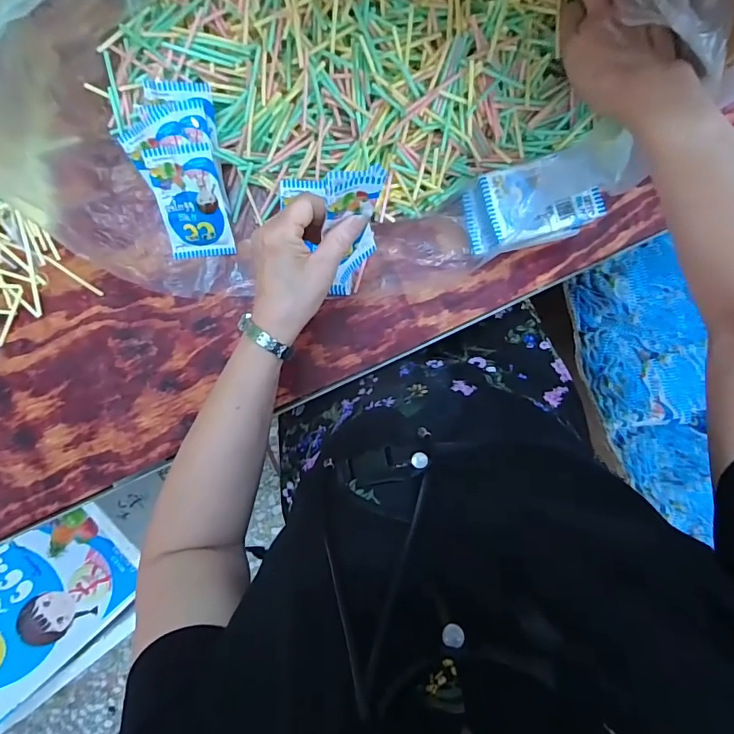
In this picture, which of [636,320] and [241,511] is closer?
[241,511]

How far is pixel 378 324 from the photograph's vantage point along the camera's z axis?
51.0 cm

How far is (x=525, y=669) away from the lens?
0.207 m

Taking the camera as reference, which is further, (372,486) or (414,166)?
(414,166)

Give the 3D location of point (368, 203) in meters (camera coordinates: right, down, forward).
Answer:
(0.001, -0.131, 0.386)

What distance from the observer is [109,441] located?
1.709ft

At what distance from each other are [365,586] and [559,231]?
38.0 cm

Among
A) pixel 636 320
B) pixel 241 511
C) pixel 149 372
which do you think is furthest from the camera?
pixel 636 320

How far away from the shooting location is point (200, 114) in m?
0.447

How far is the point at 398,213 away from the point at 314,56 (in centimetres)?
15.6

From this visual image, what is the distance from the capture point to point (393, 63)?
1.400ft

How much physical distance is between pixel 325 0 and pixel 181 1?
13.4cm

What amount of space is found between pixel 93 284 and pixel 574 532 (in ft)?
1.628

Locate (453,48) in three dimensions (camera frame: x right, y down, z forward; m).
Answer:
(0.076, -0.280, 0.422)

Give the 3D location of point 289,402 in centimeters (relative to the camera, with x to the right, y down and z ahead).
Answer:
(-8.4, 3.9, 52.4)

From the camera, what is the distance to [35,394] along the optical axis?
1.682ft

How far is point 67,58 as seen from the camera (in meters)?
0.438

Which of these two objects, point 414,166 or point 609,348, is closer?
point 414,166

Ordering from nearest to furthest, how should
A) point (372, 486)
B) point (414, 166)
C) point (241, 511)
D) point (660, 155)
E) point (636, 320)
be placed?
point (372, 486) < point (660, 155) < point (241, 511) < point (414, 166) < point (636, 320)

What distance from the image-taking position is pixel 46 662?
2.828 feet

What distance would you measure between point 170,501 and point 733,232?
443 mm

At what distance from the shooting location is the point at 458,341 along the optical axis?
557mm

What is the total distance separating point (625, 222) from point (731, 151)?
0.622 feet
